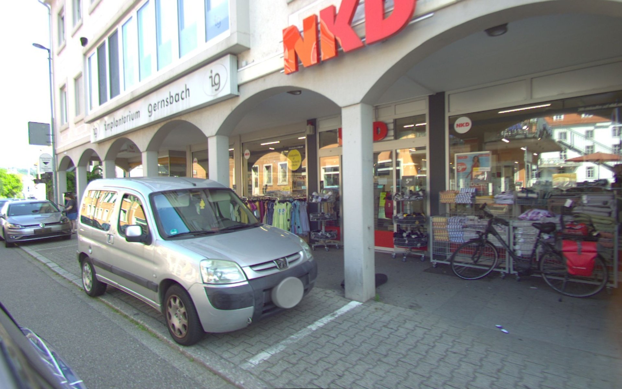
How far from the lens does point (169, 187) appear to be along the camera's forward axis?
4068mm

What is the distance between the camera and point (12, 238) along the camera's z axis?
33.5ft

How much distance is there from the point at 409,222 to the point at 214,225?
141 inches

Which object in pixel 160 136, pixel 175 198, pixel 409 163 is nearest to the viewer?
pixel 175 198

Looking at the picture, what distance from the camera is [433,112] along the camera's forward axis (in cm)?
648

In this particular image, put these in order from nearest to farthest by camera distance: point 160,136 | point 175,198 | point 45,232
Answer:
1. point 175,198
2. point 160,136
3. point 45,232

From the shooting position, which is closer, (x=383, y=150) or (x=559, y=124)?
(x=383, y=150)

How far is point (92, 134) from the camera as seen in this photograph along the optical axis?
10698mm

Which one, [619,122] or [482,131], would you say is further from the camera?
[482,131]

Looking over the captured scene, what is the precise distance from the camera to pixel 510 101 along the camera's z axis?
219 inches

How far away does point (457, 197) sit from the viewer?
5802 millimetres

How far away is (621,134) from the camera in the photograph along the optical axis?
597cm

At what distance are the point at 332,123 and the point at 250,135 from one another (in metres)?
3.06

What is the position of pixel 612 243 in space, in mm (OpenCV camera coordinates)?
(3459, 555, 3654)

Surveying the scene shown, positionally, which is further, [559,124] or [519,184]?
[559,124]

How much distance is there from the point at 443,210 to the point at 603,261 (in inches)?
110

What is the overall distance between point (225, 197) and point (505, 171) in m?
4.77

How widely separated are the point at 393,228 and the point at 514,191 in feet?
16.3

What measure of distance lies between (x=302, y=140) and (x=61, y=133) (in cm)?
1139

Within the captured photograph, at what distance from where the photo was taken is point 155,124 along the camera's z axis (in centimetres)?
793

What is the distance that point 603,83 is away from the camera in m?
4.82

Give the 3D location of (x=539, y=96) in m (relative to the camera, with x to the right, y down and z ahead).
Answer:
(3.81, -1.53, 5.28)

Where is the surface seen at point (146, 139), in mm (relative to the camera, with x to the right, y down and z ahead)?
(-4095, -1336, 8292)
